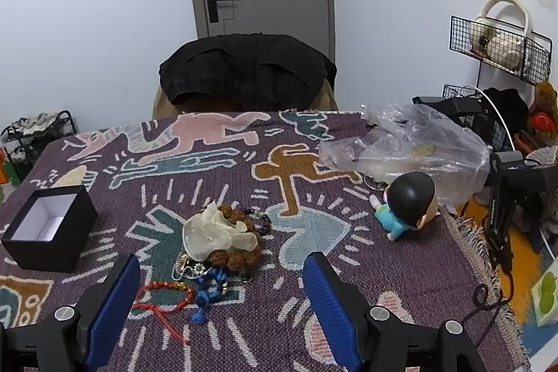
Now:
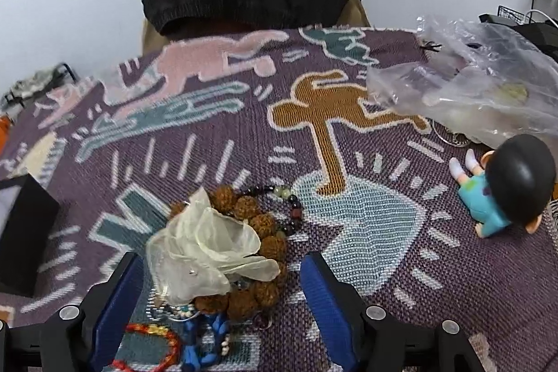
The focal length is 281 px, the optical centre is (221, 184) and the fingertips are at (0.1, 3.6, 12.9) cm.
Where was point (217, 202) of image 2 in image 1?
[221, 210]
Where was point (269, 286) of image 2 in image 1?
[251, 253]
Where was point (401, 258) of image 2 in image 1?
[332, 249]
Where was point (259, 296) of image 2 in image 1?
[246, 258]
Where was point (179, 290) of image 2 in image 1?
[201, 248]
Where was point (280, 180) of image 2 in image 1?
[257, 207]
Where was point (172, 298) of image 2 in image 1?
[195, 254]
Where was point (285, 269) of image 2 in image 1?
[259, 250]
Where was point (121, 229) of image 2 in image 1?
[151, 231]
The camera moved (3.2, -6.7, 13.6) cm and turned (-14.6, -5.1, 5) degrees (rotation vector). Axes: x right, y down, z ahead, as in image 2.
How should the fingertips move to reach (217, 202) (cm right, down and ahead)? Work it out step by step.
In image 1: (221, 210)
Lens distortion: small
Without the rotation = (221, 210) rotated by (14.6, 5.1, -5) degrees = (245, 137)
Parallax in y = 137 − 202 = -65 px
Pixels from centre = 137 − 184 = -47 px
Depth = (focal length × move down − pixels from centre × move ahead) ÷ parallax = (281 × (-6.7) − (-47) × 13.6) ÷ (-65) = (-1882.7 − (-639.2)) ÷ (-65) = -1243.5 ÷ (-65) = 19.1 cm
Right of the camera = (x − centre x) × depth ÷ focal length = (217 − 221) × 19.1 ÷ 281 = -0.3 cm
Down from the camera = (y − centre y) × depth ÷ focal length = (202 − 184) × 19.1 ÷ 281 = 1.2 cm
Offset = (right, down, depth) − fingertips = (-0.3, 1.2, 19.1) − (0.1, 3.6, 12.9) = (-0.4, -2.4, 6.2) cm
Between the fingers? no
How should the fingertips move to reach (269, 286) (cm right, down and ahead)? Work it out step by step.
In image 1: (251, 253)
Lens distortion: small
Without the rotation = (251, 253) rotated by (14.6, 5.1, -5) degrees = (278, 177)
Parallax in y = 177 − 286 = -109 px
Pixels from centre = 177 − 184 = -7 px
Depth = (focal length × move down − pixels from centre × move ahead) ÷ parallax = (281 × (-6.7) − (-7) × 13.6) ÷ (-109) = (-1882.7 − (-95.2)) ÷ (-109) = -1787.5 ÷ (-109) = 16.4 cm
Right of the camera ≈ 3.0 cm
Down from the camera ≈ 6.2 cm
Offset = (right, down, depth) − fingertips = (3.0, 6.2, 16.4) − (0.1, 3.6, 12.9) = (2.9, 2.6, 3.5) cm
Between the fingers? no
